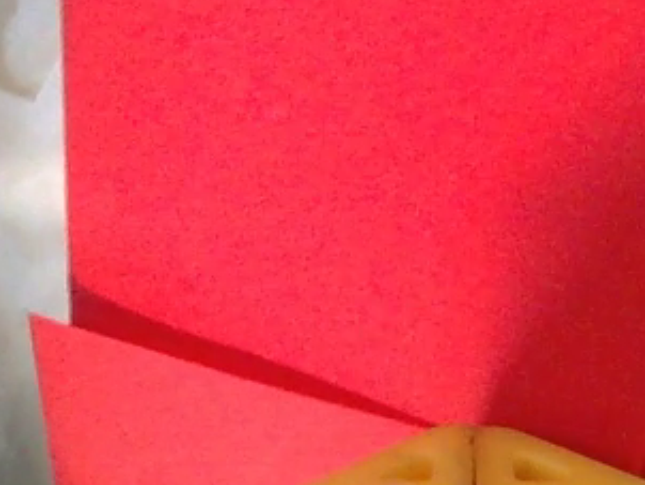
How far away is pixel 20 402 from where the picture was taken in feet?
0.547

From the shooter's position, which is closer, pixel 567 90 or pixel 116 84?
pixel 567 90

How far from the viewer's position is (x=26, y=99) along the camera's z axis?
0.150 m

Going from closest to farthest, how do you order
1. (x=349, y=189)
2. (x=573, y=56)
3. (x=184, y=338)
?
(x=573, y=56), (x=349, y=189), (x=184, y=338)

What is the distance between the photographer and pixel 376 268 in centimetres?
10.4

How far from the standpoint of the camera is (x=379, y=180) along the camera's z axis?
101 mm

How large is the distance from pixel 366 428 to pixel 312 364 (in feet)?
0.036

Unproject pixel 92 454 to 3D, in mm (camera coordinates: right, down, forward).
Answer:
(-37, 35, 152)

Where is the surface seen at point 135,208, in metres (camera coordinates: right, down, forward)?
(-0.028, -0.006, 0.135)

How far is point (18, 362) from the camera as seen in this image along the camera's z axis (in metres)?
0.165

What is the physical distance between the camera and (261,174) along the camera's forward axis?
115 millimetres

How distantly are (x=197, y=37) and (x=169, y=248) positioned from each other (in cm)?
3.2

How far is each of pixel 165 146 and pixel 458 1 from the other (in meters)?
0.055

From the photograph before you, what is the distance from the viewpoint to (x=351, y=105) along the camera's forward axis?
0.102 meters

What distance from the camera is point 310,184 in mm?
109

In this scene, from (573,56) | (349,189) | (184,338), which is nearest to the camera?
(573,56)

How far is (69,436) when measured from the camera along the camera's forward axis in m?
0.157

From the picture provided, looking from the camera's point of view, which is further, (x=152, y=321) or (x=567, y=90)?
(x=152, y=321)

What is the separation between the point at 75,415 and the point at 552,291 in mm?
97

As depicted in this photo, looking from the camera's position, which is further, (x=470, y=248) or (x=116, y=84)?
(x=116, y=84)

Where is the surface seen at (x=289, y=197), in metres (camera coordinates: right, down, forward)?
(-0.004, -0.006, 0.112)

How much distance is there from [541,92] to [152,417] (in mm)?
85

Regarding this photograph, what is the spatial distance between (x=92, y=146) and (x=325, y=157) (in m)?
0.049
